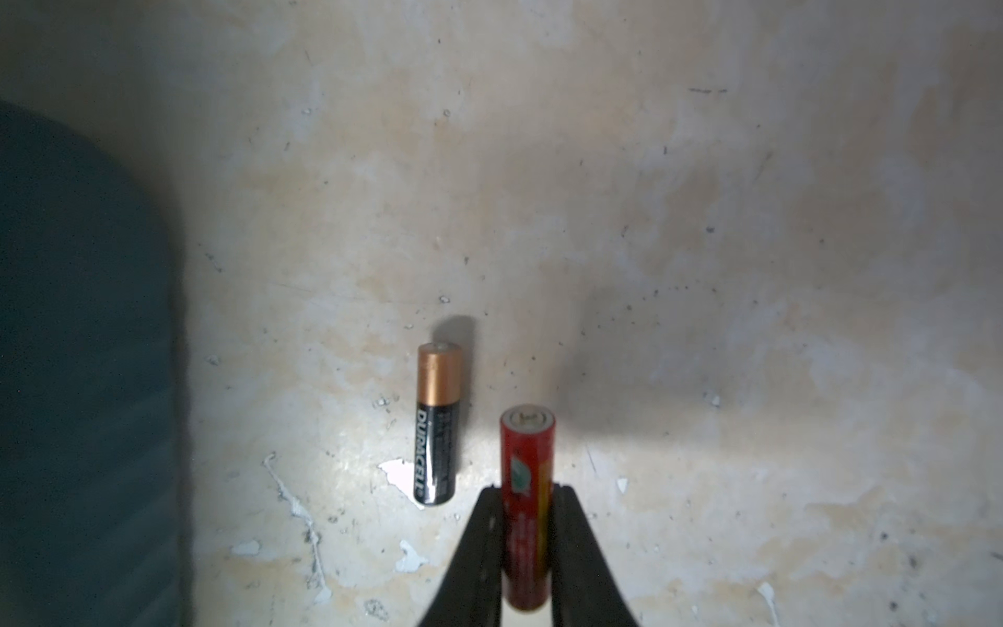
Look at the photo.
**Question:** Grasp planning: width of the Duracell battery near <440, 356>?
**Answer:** 13 millimeters

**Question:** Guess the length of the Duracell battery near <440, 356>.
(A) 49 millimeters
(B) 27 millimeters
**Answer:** A

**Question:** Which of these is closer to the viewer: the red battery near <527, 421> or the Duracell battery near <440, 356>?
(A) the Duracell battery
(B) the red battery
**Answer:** B

